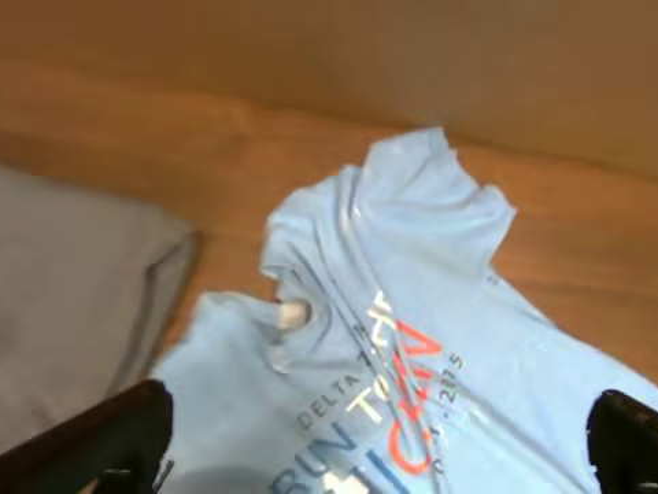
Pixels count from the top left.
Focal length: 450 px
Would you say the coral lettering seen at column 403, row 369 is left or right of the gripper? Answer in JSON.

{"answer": "right"}

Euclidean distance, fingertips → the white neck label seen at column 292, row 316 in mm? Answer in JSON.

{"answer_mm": 369}

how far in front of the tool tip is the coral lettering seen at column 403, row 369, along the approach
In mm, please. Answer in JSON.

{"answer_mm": 282}

